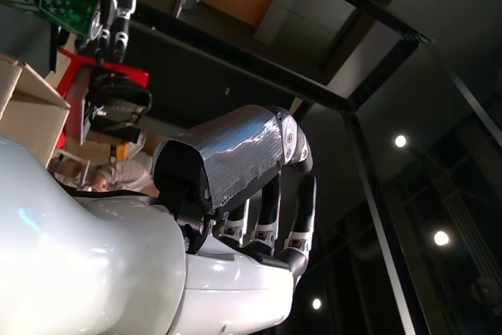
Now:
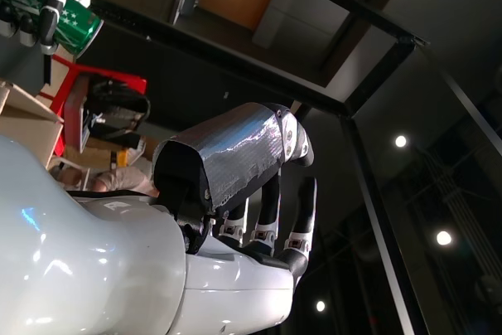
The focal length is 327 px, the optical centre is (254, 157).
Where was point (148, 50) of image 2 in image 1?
[152, 44]
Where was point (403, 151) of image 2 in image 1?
[402, 151]
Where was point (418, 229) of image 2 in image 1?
[416, 229]
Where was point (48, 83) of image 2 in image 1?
[53, 70]
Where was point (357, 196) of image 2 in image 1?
[355, 196]
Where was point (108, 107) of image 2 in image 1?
[110, 99]
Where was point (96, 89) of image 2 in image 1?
[98, 82]
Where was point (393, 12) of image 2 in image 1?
[399, 9]
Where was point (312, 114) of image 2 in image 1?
[314, 112]
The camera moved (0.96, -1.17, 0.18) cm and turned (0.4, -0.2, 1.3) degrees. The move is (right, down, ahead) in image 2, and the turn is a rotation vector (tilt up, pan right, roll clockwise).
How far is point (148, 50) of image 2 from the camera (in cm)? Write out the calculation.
In image 1: (152, 44)
Lens distortion: small
With the camera's turn undone = (152, 44) rotated by (-0.4, 0.2, -1.3) degrees = (151, 49)
Parallax in x = 151 - 148 = 3 px, too small to triangulate
Depth by eye: about 311.9 cm
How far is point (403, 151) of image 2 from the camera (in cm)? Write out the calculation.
In image 1: (402, 151)
Lens distortion: small
With the camera's turn undone = (402, 151) rotated by (-0.4, 0.2, -1.3) degrees = (403, 150)
Parallax in y = 150 - 151 = -1 px, too small to triangulate
Depth by eye: about 397.3 cm
